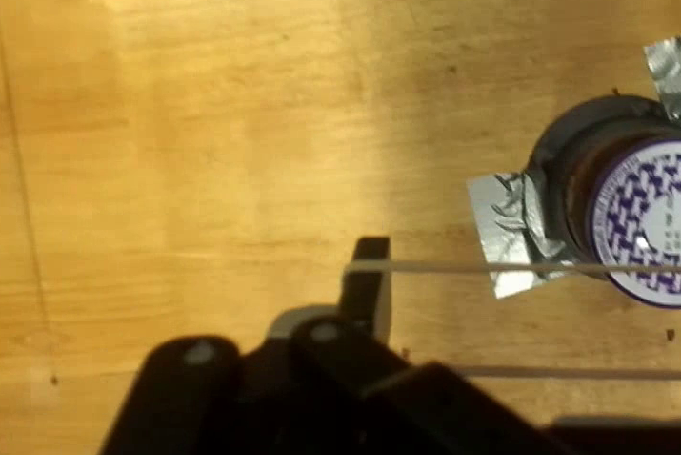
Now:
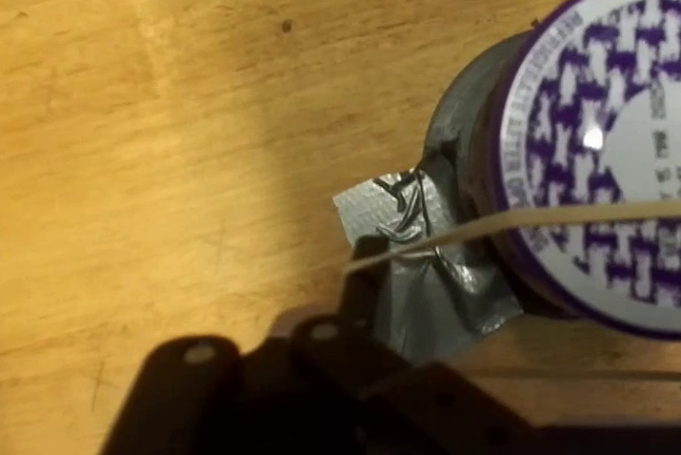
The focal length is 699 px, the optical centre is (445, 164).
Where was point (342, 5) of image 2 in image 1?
[490, 60]
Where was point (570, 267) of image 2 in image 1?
[619, 270]
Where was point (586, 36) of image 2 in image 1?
[640, 168]
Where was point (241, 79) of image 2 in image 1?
[418, 98]
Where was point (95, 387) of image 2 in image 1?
[304, 274]
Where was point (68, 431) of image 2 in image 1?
[285, 298]
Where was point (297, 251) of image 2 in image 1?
[440, 211]
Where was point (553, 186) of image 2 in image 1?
[616, 234]
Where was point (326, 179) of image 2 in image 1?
[463, 170]
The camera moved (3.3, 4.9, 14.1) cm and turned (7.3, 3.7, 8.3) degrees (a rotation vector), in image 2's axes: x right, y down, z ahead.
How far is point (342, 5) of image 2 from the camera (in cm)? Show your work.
Same point in image 1: (490, 60)
Lens distortion: small
Without the rotation = (490, 60) rotated by (-7.3, -3.7, -8.3) degrees = (436, 148)
Shift in y = 148 - 5 = 143 px
Pixels from centre = 148 - 164 = -16 px
Depth = (focal length · move down - pixels from centre · move ahead) / shift = (699 · 4.9 - (-16) · 14.1) / 143 = (3425.1 - (-225.6)) / 143 = 3650.7 / 143 = 25.5 cm
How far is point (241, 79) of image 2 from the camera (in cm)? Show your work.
Same point in image 1: (418, 98)
Lens distortion: small
Without the rotation = (418, 98) rotated by (-7.3, -3.7, -8.3) degrees = (370, 195)
Shift in x = 370 - 241 = 129 px
Pixels from centre = 370 - 445 = -75 px
Depth = (focal length · move right - pixels from centre · move ahead) / shift = (699 · 3.3 - (-75) · 14.1) / 129 = (2306.7 - (-1057.5)) / 129 = 3364.2 / 129 = 26.1 cm
